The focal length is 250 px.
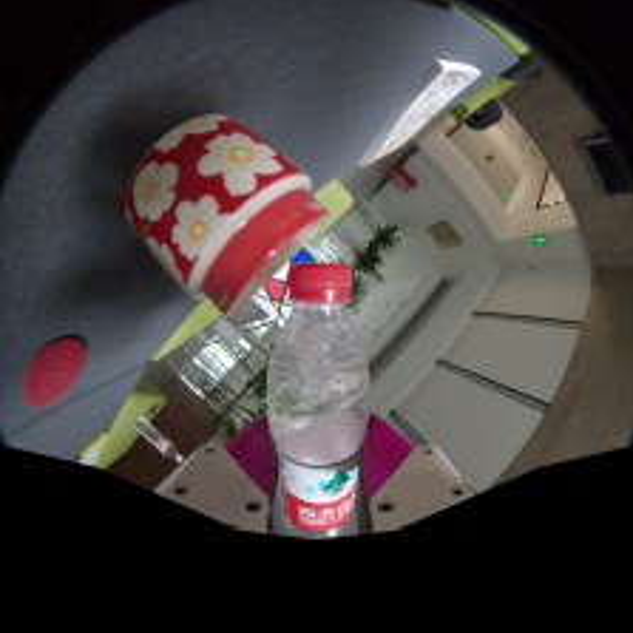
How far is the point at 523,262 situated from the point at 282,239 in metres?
5.37

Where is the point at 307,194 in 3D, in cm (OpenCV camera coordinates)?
(-0.4, -5.6, 10.5)

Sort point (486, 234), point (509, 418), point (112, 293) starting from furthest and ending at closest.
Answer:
point (486, 234) → point (509, 418) → point (112, 293)

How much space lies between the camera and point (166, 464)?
368.3 centimetres

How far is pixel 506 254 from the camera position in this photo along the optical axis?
12.331 ft

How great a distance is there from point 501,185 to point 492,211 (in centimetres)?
148.9

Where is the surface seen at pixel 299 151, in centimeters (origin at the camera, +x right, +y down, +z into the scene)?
(-1.8, -17.3, 21.9)

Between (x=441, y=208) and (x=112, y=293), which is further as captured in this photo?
(x=441, y=208)

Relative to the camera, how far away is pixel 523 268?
11.437 ft

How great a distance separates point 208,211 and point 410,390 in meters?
4.48

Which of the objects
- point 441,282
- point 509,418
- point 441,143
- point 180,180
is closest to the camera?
point 180,180

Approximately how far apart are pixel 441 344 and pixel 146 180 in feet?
15.68

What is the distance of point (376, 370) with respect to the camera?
17.749 ft

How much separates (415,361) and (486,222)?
10.162ft

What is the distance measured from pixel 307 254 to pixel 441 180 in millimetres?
4605

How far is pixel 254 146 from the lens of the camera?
88 millimetres

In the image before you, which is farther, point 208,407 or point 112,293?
point 208,407

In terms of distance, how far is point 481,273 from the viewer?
179.84 inches

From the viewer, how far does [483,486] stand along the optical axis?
156.0cm

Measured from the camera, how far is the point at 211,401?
427.1 centimetres

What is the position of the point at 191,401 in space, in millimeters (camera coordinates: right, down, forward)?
(-2215, 1512, 3820)

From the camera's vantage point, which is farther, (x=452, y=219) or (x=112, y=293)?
(x=452, y=219)

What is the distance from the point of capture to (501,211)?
3670 mm
